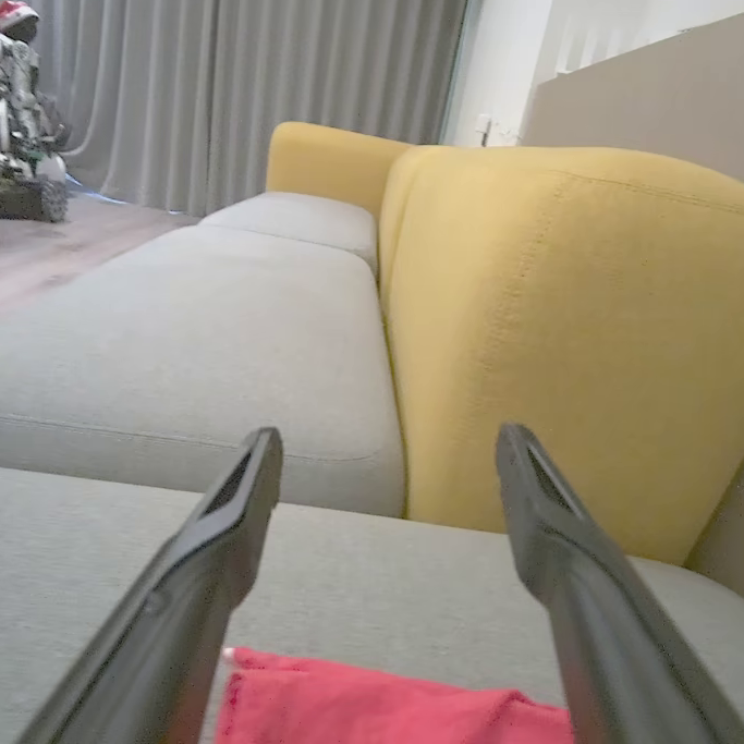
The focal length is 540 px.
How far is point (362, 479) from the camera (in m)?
0.59
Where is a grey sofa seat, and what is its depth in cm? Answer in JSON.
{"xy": [192, 348], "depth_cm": 66.7}
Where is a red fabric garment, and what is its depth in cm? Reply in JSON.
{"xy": [299, 702], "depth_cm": 21.3}
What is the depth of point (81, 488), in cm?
39.0
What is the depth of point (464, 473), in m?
0.53
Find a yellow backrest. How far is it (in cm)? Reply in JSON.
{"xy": [594, 271], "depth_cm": 44.0}
